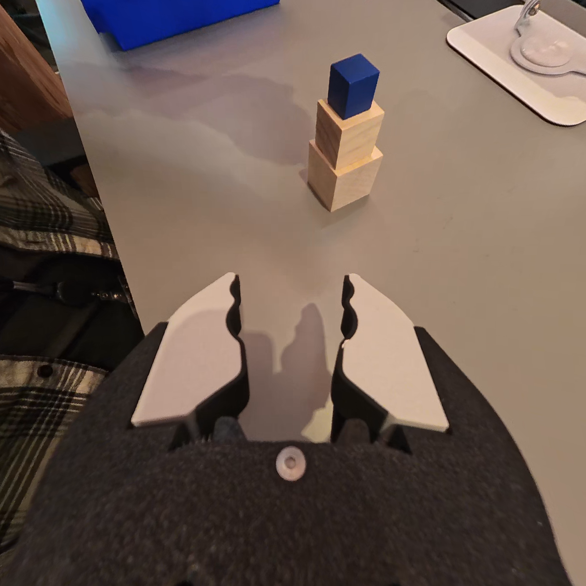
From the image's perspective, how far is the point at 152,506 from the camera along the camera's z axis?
0.043 m

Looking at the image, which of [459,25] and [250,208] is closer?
[250,208]

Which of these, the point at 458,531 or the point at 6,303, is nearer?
the point at 458,531

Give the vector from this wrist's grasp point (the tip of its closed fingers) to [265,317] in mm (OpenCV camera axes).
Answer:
(-26, 32, 87)

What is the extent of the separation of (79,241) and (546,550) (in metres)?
0.402

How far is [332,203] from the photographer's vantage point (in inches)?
10.03

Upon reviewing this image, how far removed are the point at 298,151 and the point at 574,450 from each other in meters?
0.376

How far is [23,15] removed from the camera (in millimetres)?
1549

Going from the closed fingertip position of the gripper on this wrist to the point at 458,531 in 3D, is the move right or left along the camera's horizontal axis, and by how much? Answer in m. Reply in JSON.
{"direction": "right", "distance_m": 0.028}

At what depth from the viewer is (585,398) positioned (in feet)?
0.656

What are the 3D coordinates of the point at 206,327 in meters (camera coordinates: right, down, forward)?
(-0.031, 0.012, 0.089)

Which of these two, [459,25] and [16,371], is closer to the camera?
[16,371]

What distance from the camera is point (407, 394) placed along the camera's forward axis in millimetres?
67

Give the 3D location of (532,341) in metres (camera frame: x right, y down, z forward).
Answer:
(0.211, 0.043, 0.216)

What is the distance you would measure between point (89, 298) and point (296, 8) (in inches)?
21.24

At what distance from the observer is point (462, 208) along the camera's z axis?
26.5 cm

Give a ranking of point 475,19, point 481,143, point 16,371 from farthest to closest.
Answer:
point 475,19
point 481,143
point 16,371

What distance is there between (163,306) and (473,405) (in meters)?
0.244

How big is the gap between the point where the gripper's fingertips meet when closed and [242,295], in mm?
108

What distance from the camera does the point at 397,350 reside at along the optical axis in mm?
80

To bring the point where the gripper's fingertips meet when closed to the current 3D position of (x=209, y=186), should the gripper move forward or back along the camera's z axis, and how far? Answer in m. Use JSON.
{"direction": "forward", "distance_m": 0.141}

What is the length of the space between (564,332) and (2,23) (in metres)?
1.083

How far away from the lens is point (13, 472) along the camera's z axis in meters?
0.207

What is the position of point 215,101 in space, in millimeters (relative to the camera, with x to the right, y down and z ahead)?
(-104, -259, 332)

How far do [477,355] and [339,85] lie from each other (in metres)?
0.243

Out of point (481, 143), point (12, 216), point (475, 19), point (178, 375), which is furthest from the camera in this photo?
point (475, 19)

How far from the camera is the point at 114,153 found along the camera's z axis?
305 mm
